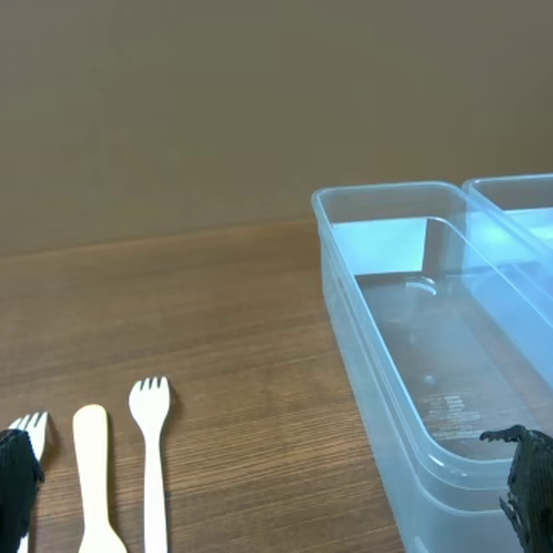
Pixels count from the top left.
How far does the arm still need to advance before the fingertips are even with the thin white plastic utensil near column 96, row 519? 11.9 centimetres.
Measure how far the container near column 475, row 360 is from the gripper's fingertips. 33.0 centimetres.
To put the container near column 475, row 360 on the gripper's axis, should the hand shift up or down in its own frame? Down.
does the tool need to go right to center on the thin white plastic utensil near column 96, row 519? Nope.
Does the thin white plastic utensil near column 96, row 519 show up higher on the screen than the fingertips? Nope.
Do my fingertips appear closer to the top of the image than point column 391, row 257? Nope.
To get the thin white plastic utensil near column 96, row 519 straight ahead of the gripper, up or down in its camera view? Down.
